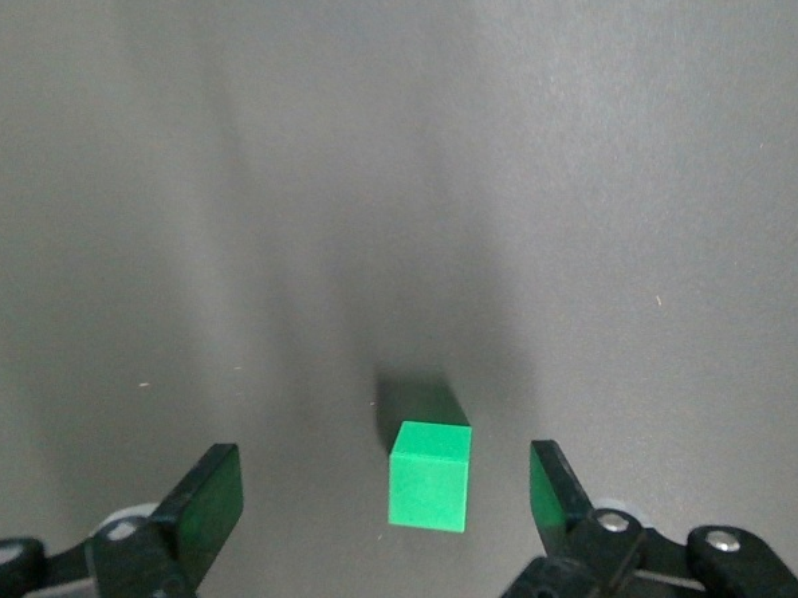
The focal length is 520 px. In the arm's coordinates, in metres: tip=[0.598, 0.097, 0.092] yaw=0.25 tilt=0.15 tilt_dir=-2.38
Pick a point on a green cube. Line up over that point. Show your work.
Green cube: pixel (429, 463)
Going straight down, the gripper lands at: (424, 377)
Error right in the image ~ 0.006 m
Error up in the image ~ -0.028 m
Image right, in the arm's axes = (cos(yaw), sin(yaw)) = (cos(0.25), sin(0.25)) = (0.969, 0.247)
Image up, in the arm's axes = (-sin(yaw), cos(yaw)) = (-0.247, 0.969)
Move = error right * image right + error up * image up = 0.006 * (0.969, 0.247) + (-0.028) * (-0.247, 0.969) = (0.013, -0.026) m
New position = tip + move = (0.598, 0.097) + (0.013, -0.026) = (0.611, 0.071) m
Length of the move = sqrt(0.013**2 + (-0.026)**2) = 0.029 m
Lined up before moving (within 0.02 m)? 0.029 >= 0.02, so no
